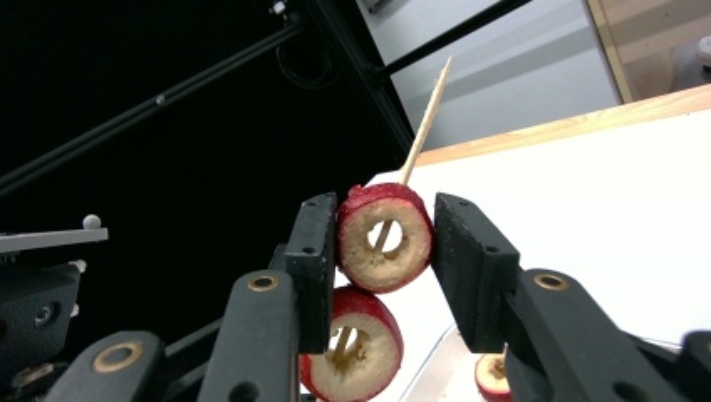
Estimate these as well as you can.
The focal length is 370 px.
Query: Of point x=331, y=109 and point x=210, y=257, which one is farther from the camera?
Result: Between point x=210, y=257 and point x=331, y=109, the object deeper in the scene is point x=331, y=109.
Query: How far does point x=235, y=51 lie from the point of view of this shot?
Result: The distance between the camera and point x=235, y=51 comes out to 1.29 m.
Query: Along the viewing direction, how far away is point x=198, y=77?
Result: Seen from the camera, point x=198, y=77 lies at a depth of 1.19 m.
Query: Is distance camera to point x=685, y=29 smaller than 2 m? (Y/N)
Result: Y.
